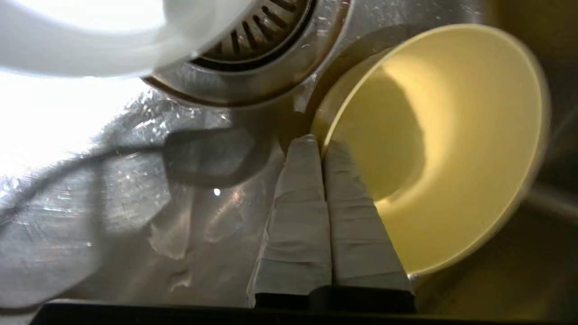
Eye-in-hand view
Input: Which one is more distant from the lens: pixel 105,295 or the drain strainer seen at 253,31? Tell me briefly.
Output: Pixel 105,295 is further away.
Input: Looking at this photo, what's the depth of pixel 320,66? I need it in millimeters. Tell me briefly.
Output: Roughly 162 mm from the viewpoint.
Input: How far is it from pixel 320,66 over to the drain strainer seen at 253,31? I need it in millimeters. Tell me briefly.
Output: 44 mm or so.
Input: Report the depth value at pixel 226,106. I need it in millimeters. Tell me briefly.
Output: The depth is 152 mm.
